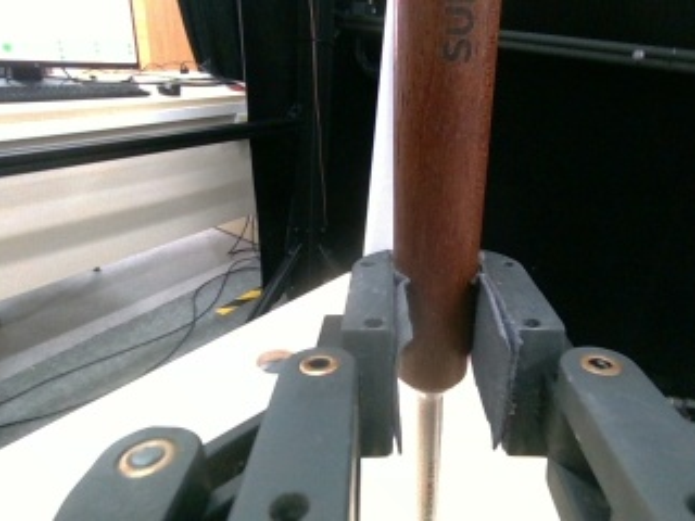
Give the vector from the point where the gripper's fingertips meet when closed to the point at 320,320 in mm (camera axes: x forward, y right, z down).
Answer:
(545, -55, 75)

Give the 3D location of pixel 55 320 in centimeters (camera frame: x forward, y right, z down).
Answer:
(165.3, -96.7, 19.9)

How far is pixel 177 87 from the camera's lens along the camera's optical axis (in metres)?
1.695

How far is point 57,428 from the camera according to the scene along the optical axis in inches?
18.59

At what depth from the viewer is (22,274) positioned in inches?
53.81

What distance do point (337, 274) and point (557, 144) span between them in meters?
0.864

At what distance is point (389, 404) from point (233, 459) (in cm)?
2.6

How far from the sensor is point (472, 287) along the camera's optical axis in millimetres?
103

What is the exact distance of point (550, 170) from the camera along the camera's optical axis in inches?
45.30

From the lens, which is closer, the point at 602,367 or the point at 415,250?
the point at 602,367

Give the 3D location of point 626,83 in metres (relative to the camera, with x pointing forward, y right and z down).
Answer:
(0.989, 0.619, -0.394)

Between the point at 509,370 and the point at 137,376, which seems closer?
the point at 509,370

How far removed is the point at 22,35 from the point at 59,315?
2.854 ft

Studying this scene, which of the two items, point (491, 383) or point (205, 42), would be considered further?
point (205, 42)

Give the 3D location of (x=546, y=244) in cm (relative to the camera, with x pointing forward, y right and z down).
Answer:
(121.5, 53.1, -4.4)

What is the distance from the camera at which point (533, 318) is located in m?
0.080

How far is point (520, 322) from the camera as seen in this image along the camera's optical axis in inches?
3.08

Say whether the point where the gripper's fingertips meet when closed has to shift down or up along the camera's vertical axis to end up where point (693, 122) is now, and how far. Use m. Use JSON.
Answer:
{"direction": "up", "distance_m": 0.302}

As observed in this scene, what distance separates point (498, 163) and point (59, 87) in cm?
130.5

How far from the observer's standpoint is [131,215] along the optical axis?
1.576 m

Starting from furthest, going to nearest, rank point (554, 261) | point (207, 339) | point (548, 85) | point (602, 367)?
point (207, 339), point (554, 261), point (548, 85), point (602, 367)

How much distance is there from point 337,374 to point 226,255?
2.173m

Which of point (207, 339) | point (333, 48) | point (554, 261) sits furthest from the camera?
point (207, 339)

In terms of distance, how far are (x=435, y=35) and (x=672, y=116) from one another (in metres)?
1.145

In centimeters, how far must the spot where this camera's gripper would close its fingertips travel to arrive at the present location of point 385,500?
36.9

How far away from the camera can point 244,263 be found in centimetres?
212.5

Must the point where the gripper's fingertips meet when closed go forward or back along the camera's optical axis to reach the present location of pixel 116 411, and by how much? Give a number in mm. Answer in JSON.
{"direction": "forward", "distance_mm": 381}
